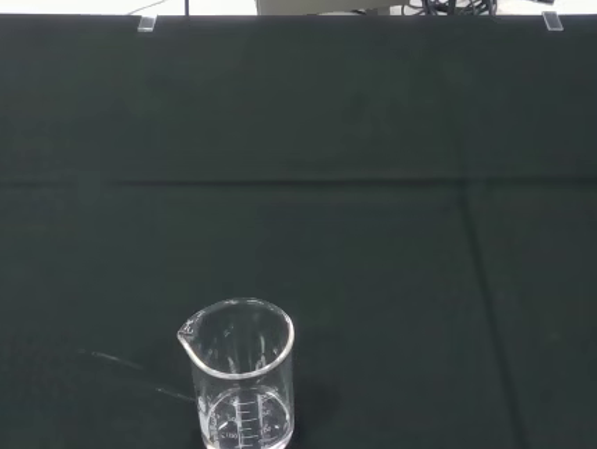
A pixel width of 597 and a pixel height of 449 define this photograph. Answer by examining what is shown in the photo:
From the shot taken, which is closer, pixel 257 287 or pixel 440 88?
pixel 257 287

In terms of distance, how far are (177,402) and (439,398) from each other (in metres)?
0.190

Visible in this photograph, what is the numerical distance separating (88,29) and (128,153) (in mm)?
265

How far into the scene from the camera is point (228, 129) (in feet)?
2.880

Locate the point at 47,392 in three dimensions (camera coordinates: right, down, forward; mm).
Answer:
(-180, 122, 630)

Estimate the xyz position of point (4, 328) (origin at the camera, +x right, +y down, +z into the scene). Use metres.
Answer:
(-0.227, 0.081, 0.678)

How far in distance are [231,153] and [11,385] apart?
12.41 inches

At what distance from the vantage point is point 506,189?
796 millimetres

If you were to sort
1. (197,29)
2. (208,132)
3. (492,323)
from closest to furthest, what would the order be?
(492,323) → (208,132) → (197,29)

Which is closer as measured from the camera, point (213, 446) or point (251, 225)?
point (213, 446)

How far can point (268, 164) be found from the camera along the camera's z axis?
0.832 metres

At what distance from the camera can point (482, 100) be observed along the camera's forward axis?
912mm

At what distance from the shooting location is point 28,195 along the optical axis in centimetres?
80.2

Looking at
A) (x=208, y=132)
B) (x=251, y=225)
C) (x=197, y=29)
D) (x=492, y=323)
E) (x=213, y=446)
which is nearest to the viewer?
(x=213, y=446)

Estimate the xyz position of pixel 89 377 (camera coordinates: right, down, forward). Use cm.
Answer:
(-15.3, 11.3, 63.9)

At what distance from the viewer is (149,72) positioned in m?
0.962

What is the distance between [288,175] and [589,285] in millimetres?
297

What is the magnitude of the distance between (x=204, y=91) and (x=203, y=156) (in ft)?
0.391

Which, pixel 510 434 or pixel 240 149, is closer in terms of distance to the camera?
pixel 510 434

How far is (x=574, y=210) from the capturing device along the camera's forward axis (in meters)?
0.770

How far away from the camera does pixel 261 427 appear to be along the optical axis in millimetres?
559

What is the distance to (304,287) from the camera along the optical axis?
2.309 ft

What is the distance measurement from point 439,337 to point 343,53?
444 millimetres
